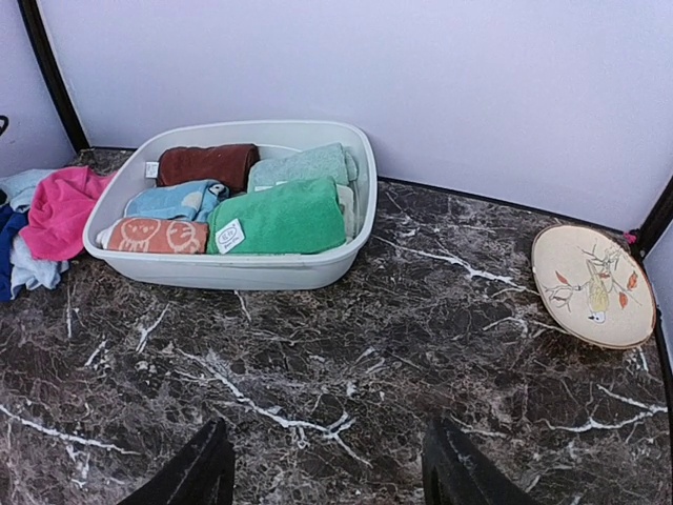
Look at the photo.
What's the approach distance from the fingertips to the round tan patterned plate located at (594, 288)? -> Approx. 10.1 inches.
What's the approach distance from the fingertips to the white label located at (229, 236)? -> Approx. 11.1 inches.
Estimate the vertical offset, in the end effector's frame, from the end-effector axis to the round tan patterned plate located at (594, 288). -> Down: 4.5 inches.
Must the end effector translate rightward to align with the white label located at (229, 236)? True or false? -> False.
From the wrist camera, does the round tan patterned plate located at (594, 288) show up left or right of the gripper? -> Right.
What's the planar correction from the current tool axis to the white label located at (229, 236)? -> Left: 4.1 inches, then down: 2.3 inches.
